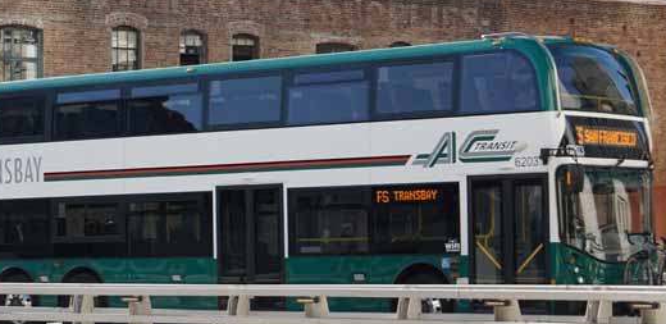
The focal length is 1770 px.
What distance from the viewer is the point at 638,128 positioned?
24042 mm

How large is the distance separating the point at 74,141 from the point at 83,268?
77.3 inches

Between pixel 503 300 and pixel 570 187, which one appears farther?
pixel 570 187

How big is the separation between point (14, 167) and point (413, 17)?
793 inches

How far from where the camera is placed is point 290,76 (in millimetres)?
24884

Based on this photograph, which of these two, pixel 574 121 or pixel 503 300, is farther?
pixel 574 121

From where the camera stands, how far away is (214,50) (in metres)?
42.9

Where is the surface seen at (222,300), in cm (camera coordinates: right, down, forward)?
(-165, 206, 2632)

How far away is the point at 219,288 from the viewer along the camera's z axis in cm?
2116

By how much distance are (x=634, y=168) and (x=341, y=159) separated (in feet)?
13.1

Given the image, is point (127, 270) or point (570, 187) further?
point (127, 270)

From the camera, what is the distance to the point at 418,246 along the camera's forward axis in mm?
23728

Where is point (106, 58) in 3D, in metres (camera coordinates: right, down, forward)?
(-5.27, -2.42, 41.19)

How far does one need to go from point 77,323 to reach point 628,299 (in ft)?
32.4

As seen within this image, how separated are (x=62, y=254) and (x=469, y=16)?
22.0 metres

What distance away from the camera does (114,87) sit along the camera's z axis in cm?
2686

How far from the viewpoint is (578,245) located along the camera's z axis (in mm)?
22655

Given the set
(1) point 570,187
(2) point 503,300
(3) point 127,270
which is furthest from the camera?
(3) point 127,270

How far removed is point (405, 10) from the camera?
4605 centimetres

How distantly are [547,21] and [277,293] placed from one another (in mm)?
29030

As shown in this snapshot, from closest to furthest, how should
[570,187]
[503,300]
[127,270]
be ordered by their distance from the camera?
[503,300], [570,187], [127,270]

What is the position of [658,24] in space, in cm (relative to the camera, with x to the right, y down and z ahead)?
(946, -398, 5132)

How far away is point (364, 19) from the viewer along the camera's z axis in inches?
1780
